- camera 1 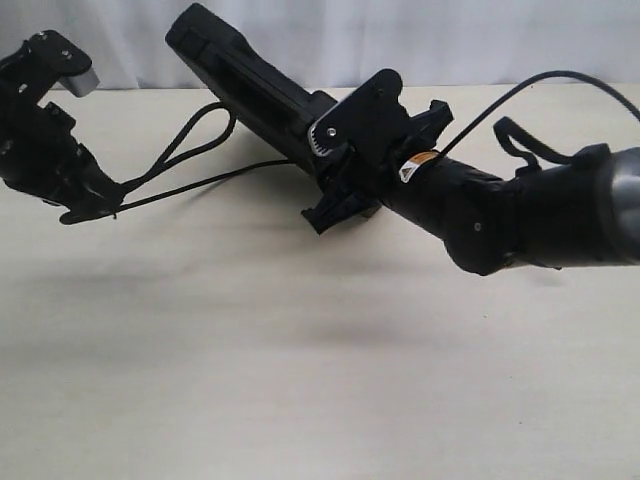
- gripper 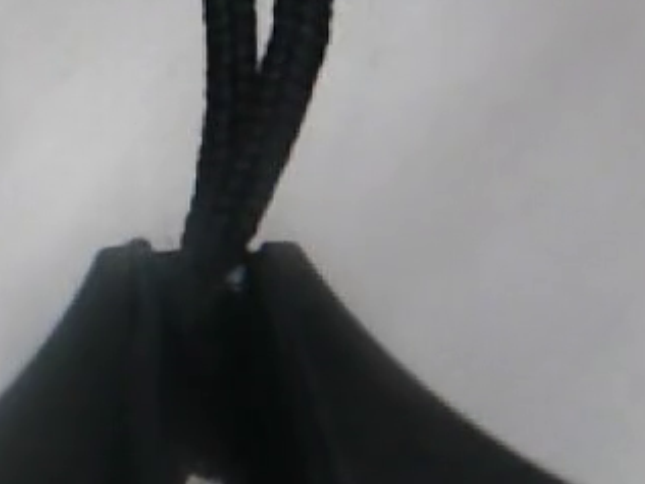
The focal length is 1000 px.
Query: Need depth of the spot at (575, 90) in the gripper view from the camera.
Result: Somewhere near 27.7 centimetres.
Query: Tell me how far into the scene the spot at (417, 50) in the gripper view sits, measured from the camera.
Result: I'd say 27.0 centimetres.
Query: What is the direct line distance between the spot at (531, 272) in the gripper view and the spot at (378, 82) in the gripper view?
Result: I'd say 6.3 centimetres.
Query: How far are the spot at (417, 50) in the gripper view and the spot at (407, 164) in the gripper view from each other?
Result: I'd say 3.1 centimetres.
